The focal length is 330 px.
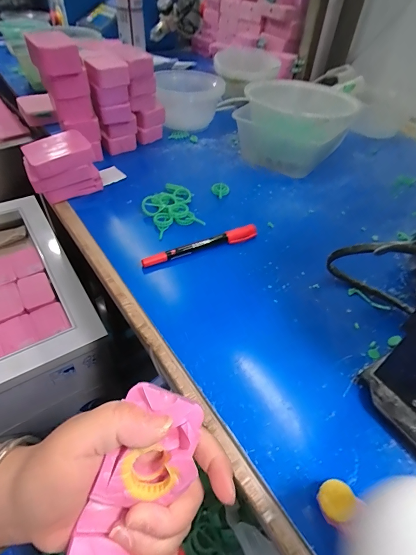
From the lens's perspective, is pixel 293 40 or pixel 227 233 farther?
pixel 293 40

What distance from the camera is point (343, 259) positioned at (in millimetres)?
356

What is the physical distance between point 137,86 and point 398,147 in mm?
449

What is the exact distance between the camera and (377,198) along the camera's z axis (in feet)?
1.506

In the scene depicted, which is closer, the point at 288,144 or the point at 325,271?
the point at 325,271

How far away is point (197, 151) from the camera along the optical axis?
1.763ft

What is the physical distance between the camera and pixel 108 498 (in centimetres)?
17.5

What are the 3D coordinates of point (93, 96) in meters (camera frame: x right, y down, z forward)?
(-0.162, -0.255, 0.459)

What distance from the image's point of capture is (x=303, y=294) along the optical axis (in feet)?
1.071

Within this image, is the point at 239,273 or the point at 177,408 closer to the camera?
the point at 177,408

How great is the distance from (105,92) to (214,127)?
22.8 centimetres

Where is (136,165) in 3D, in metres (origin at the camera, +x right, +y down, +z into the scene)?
(-0.108, -0.170, 0.492)

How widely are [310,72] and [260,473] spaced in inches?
33.63

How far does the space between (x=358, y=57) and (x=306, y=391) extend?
0.795 meters

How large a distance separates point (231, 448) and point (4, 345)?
40.5 centimetres

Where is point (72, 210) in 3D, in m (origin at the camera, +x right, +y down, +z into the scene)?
(-0.168, -0.084, 0.405)

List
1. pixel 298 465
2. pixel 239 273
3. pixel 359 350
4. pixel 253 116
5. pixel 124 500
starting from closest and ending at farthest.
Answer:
1. pixel 124 500
2. pixel 298 465
3. pixel 359 350
4. pixel 239 273
5. pixel 253 116

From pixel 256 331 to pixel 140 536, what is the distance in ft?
0.559

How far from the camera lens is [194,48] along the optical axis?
1.011 metres

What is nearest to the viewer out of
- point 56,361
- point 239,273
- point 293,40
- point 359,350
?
point 359,350

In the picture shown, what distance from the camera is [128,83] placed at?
45.3 centimetres

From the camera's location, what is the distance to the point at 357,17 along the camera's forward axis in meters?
0.676

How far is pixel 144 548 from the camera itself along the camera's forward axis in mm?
176
